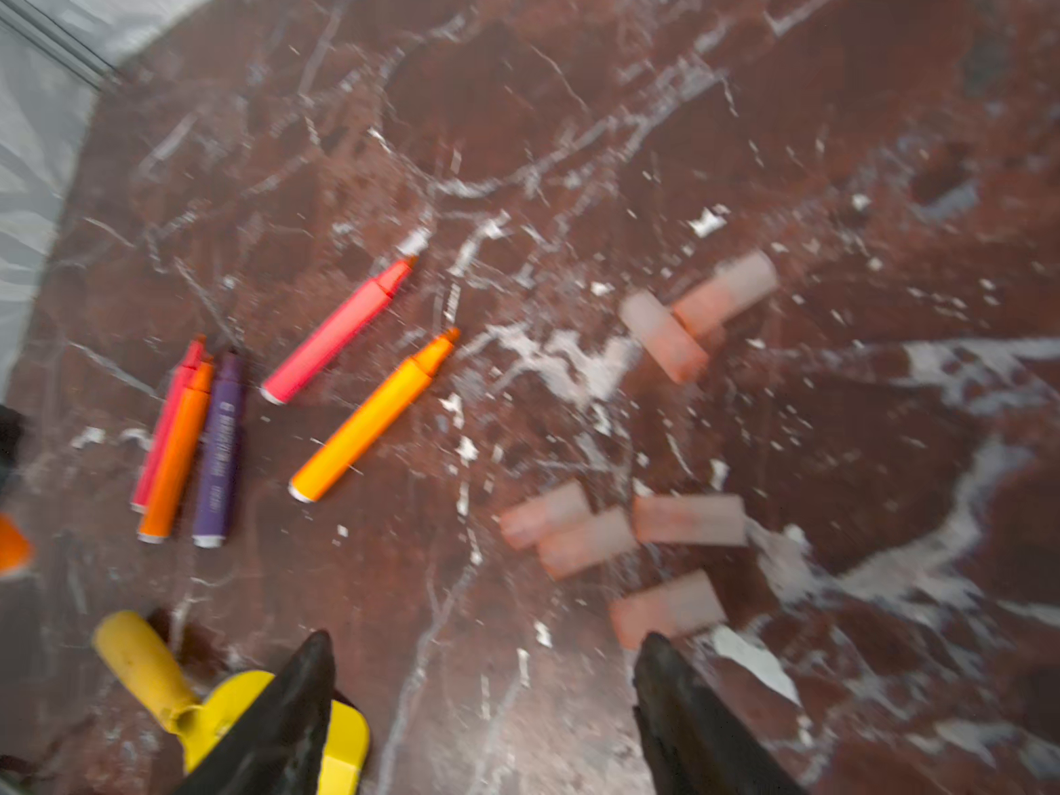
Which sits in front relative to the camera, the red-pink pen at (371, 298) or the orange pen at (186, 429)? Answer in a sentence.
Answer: Of the red-pink pen at (371, 298) and the orange pen at (186, 429), the lower depth value goes to the red-pink pen.
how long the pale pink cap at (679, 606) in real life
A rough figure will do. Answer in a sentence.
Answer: The estimated length of the pale pink cap at (679, 606) is 38 mm.
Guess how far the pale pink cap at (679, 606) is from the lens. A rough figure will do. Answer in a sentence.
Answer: In camera coordinates, the pale pink cap at (679, 606) has a depth of 160 mm.
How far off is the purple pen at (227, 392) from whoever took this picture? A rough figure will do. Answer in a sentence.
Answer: Relative to the camera, the purple pen at (227, 392) sits at a depth of 303 mm.
